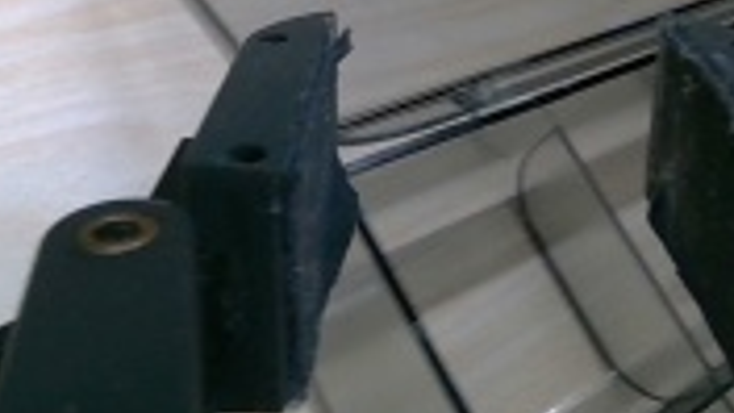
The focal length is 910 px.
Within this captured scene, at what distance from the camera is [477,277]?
19.0cm

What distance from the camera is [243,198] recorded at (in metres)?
0.078

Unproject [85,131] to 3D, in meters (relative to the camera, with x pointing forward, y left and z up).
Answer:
(0.175, 0.053, 0.015)

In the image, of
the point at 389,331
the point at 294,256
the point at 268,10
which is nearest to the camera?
the point at 294,256

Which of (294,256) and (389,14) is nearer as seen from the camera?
(294,256)

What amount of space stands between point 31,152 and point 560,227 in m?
0.111

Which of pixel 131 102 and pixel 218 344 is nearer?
pixel 218 344

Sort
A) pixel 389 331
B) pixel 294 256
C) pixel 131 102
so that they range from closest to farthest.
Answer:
1. pixel 294 256
2. pixel 389 331
3. pixel 131 102

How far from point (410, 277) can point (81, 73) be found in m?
0.076

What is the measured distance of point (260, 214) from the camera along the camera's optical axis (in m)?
0.079

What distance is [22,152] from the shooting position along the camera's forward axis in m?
0.169

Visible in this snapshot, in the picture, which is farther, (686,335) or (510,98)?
(686,335)

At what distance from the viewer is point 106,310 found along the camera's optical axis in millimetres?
66

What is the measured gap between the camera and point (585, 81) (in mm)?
164

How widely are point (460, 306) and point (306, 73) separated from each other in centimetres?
10.3

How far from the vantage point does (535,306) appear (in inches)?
7.58

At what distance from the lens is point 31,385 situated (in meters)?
0.060

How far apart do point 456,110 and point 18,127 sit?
0.082 m

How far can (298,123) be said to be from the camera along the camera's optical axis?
0.084m

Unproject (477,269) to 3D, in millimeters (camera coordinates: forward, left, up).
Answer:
(191, -23, -13)

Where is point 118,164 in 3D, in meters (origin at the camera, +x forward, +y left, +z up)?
(0.175, 0.046, 0.008)

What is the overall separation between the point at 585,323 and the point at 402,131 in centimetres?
7.6
